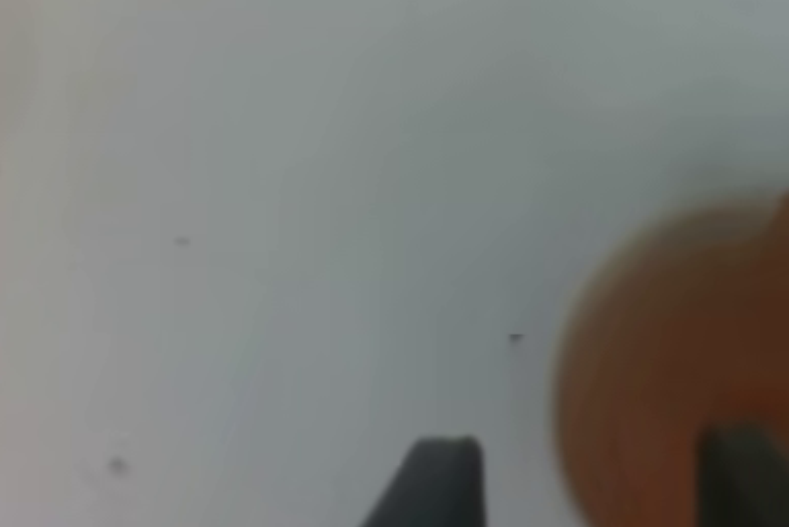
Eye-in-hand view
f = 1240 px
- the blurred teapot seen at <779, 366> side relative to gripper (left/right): right
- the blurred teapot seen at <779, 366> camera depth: 299 mm
